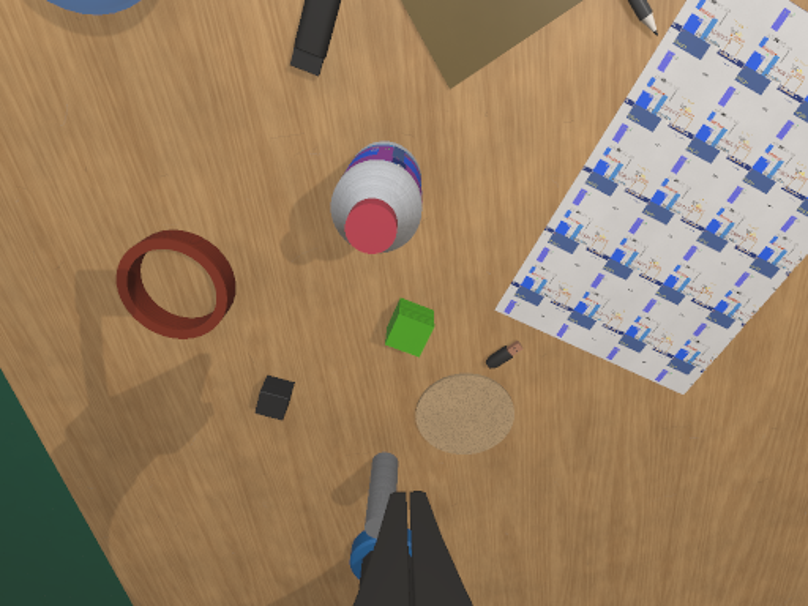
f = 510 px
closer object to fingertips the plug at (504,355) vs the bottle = The bottle.
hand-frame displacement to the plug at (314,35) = Left: 0.056 m, then up: 0.098 m, then forward: 0.319 m.
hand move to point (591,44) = Right: 0.141 m, then up: 0.091 m, then forward: 0.323 m.
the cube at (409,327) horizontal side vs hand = Right.
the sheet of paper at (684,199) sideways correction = Right: 0.233 m.
